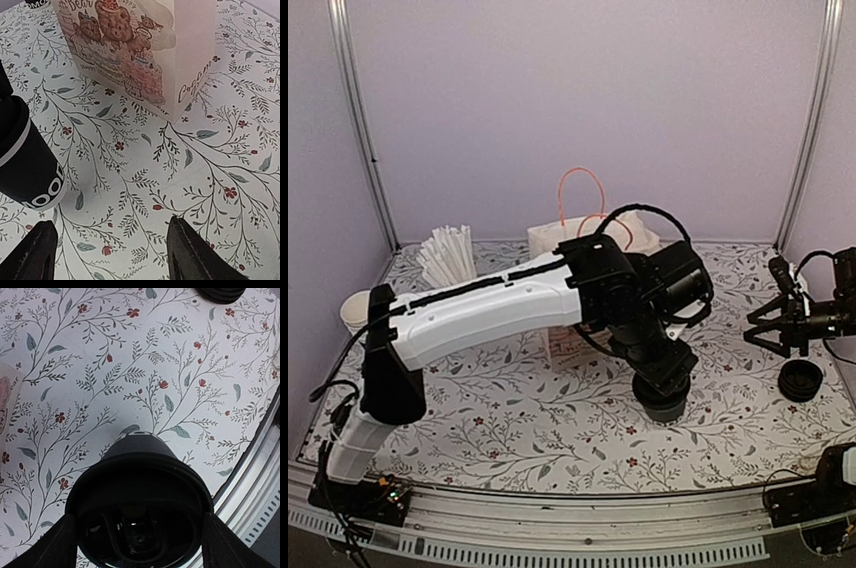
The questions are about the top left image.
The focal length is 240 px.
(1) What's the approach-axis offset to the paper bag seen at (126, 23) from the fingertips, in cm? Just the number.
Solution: 21.3
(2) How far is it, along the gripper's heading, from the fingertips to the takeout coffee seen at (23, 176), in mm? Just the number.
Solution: 98
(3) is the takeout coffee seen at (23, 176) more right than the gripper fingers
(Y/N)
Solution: N
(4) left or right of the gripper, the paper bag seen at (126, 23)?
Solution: right
